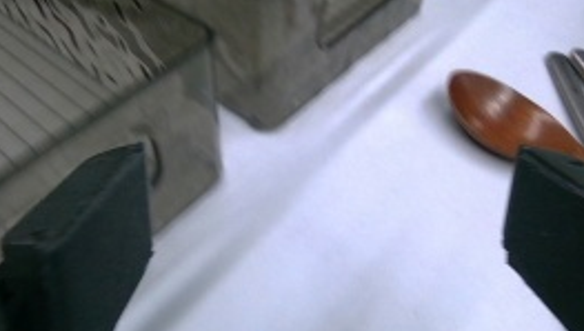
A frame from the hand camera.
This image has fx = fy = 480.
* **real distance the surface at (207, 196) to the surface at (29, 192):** 91 mm
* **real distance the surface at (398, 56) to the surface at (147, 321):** 193 mm
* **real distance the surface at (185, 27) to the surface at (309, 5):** 55 mm
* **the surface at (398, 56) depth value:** 277 mm
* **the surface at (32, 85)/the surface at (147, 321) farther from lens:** the surface at (32, 85)
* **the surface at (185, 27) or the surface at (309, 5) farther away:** the surface at (309, 5)
